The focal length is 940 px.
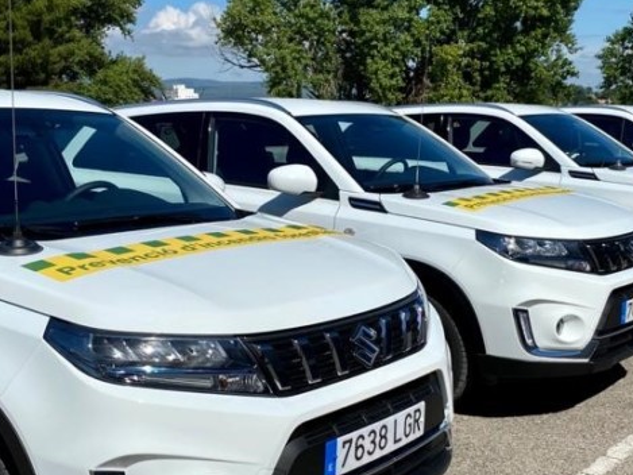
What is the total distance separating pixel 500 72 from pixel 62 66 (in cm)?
2584

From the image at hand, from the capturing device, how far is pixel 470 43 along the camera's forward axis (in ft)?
121

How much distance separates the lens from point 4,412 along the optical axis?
8.75ft

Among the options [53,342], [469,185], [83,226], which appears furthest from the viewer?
[469,185]

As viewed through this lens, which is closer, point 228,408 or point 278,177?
point 228,408

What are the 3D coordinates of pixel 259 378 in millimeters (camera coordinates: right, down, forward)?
(-165, 411, 2737)

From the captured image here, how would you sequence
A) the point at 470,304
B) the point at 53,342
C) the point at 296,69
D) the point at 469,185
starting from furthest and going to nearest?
the point at 296,69 > the point at 469,185 > the point at 470,304 > the point at 53,342

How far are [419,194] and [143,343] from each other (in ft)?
10.3

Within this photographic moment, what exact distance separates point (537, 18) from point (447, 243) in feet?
112

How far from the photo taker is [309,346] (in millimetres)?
2869

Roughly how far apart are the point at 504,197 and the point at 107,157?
2539mm

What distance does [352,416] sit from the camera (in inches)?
116

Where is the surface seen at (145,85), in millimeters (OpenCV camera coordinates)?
(-10209, -9048, 56180)

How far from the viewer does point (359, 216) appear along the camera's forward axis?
5.53 meters

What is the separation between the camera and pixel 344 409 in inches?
114

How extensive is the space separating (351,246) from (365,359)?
73 cm

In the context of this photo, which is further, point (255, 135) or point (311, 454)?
point (255, 135)

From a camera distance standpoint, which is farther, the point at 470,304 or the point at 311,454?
the point at 470,304

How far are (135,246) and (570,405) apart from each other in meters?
3.20

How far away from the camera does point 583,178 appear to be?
8.09 meters

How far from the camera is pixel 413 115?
27.5ft

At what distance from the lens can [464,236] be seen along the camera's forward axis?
16.7ft

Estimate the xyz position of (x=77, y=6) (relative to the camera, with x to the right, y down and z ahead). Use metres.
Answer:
(-13.56, -13.15, 53.62)
